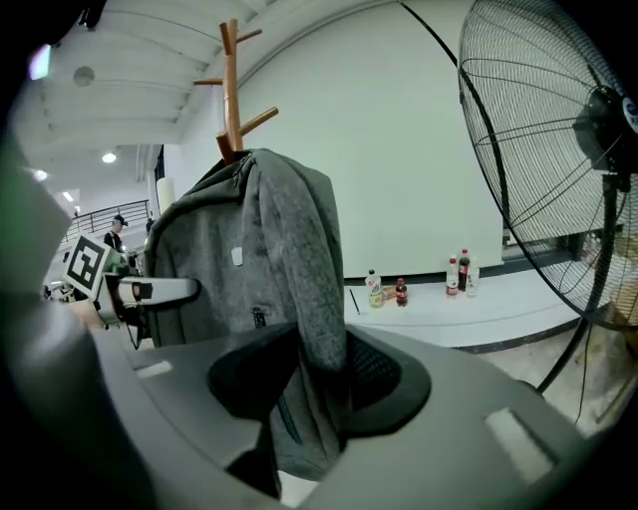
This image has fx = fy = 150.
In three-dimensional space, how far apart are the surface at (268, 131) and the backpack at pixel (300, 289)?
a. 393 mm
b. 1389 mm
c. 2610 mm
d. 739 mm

b. 1389 mm

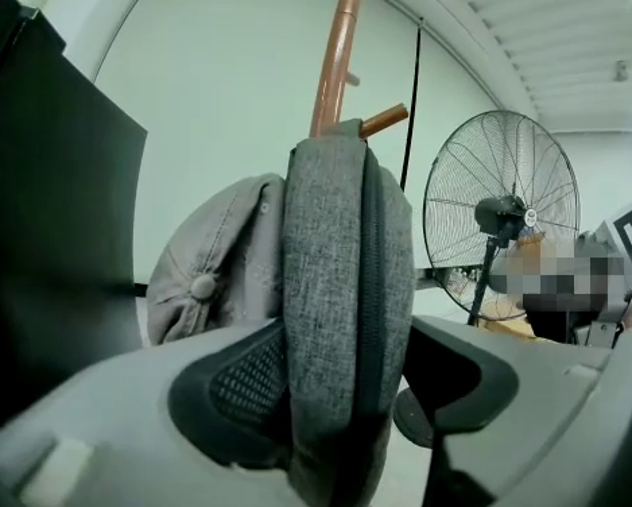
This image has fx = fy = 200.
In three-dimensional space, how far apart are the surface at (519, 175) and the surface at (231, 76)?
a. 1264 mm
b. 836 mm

a. 1264 mm

